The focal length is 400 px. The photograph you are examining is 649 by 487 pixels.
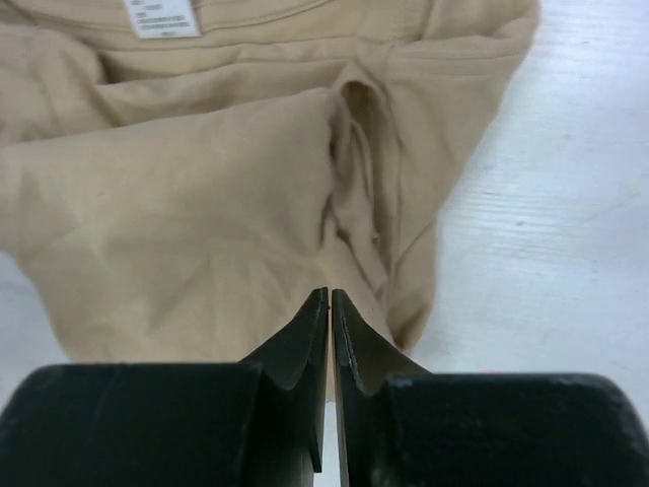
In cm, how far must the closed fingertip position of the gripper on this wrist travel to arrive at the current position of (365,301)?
4.2

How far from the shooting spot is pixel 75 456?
0.029 m

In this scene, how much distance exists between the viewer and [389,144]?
17.5 centimetres

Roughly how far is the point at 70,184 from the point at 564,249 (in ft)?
0.723

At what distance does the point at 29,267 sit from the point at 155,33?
133mm

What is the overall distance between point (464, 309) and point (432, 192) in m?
0.072

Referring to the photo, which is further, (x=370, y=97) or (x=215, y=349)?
(x=215, y=349)

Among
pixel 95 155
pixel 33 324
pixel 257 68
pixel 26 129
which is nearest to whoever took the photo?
pixel 95 155

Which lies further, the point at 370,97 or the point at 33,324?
the point at 33,324

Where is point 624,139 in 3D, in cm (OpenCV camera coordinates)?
(12.4, -4.7, 16.8)

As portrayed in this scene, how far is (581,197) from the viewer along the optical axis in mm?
180

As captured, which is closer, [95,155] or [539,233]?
[95,155]

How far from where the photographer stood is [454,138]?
167 mm

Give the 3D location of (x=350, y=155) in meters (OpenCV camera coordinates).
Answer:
(0.008, -0.041, 0.174)

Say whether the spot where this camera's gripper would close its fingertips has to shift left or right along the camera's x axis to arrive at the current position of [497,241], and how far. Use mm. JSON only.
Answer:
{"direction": "right", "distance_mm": 82}

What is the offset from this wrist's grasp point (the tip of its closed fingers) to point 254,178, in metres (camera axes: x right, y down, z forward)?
(-0.028, -0.044, -0.002)

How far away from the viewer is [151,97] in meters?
0.179

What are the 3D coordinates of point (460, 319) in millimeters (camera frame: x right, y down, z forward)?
(69, 37, 216)

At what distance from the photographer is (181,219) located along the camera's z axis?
0.518ft

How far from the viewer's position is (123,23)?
0.605ft

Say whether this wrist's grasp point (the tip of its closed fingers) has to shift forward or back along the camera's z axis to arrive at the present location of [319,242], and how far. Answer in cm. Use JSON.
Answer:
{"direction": "forward", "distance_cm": 3.1}

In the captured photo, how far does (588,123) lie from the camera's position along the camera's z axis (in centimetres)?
16.8

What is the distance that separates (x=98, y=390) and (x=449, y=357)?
0.716 feet

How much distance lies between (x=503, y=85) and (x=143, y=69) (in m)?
0.162

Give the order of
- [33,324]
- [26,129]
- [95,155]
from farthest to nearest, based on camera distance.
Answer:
[33,324]
[26,129]
[95,155]

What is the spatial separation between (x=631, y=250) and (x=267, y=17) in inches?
7.80

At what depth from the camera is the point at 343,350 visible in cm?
8.9
